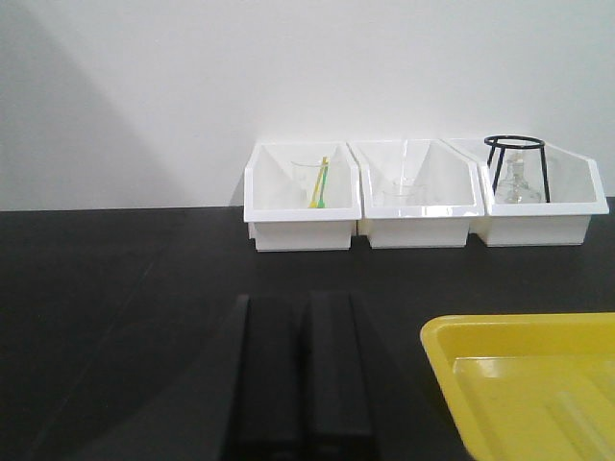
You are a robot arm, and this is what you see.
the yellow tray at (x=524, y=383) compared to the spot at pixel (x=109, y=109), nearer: the yellow tray at (x=524, y=383)
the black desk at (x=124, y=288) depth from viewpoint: 0.555m
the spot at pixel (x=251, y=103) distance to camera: 0.784m
